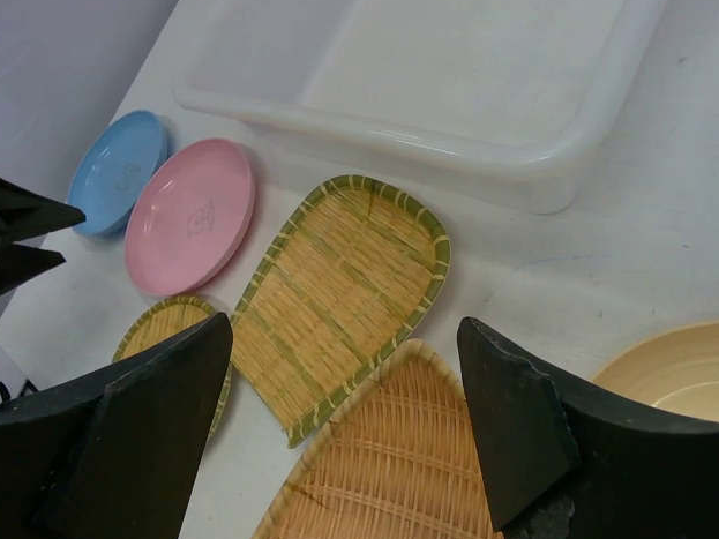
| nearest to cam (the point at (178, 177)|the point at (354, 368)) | the point at (354, 368) |
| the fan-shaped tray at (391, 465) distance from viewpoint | 31.5 cm |
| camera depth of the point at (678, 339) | 25.8 cm |
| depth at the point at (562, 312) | 31.0 cm |
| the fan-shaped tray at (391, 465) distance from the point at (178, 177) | 44.2 cm |
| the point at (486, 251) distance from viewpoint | 35.3 cm |
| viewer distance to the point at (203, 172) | 56.5 cm |
